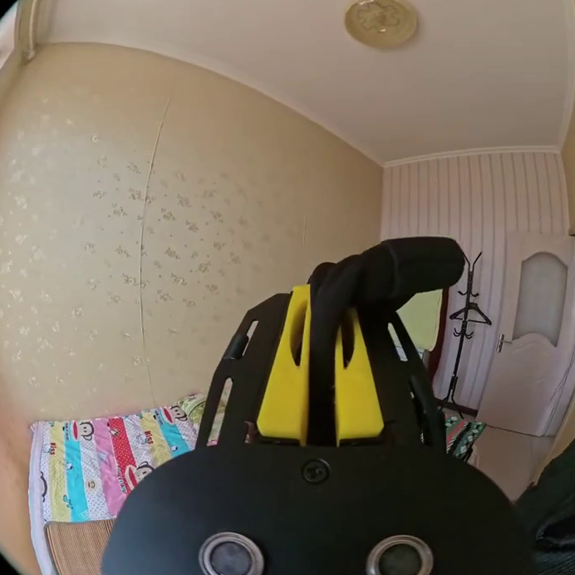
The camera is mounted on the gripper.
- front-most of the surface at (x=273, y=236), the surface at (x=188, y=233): the surface at (x=188, y=233)
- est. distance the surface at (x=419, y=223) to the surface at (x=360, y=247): 0.86 meters
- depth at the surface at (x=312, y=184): 2.35 meters
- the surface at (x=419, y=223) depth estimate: 2.60 meters
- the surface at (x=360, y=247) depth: 2.76 meters
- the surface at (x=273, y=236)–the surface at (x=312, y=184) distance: 0.75 meters
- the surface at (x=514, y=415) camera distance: 1.57 meters
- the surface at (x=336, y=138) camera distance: 2.46 meters
